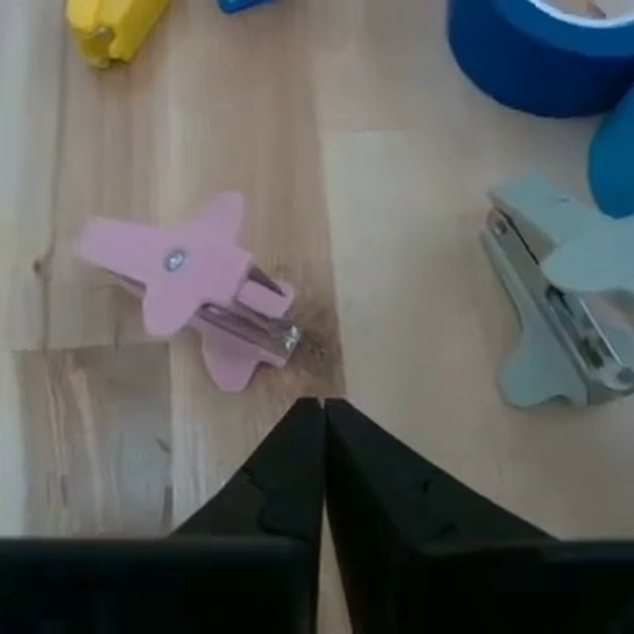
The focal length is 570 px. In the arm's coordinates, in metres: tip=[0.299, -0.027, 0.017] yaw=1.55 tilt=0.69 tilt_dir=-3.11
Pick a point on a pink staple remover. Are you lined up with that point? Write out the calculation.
Pink staple remover: at (184, 266)
Spot straight below the gripper: (319, 444)
Gap right in the picture: about -0.029 m
Gap up in the picture: about 0.032 m
Picture right, in the arm's axes = (cos(yaw), sin(yaw)) = (cos(1.55), sin(1.55)) = (0.021, 1.000)
Picture up, in the arm's axes = (-sin(yaw), cos(yaw)) = (-1.000, 0.021)
Move = gap right * picture right + gap up * picture up = -0.029 * (0.021, 1.000) + 0.032 * (-1.000, 0.021) = (-0.033, -0.028) m
Goal = tip + move = (0.299, -0.027) + (-0.033, -0.028) = (0.266, -0.055) m
Length of the move = sqrt((-0.033)^2 + (-0.028)^2) = 0.043 m
Lined up (within 0.02 m)? 0.043 >= 0.02, so no
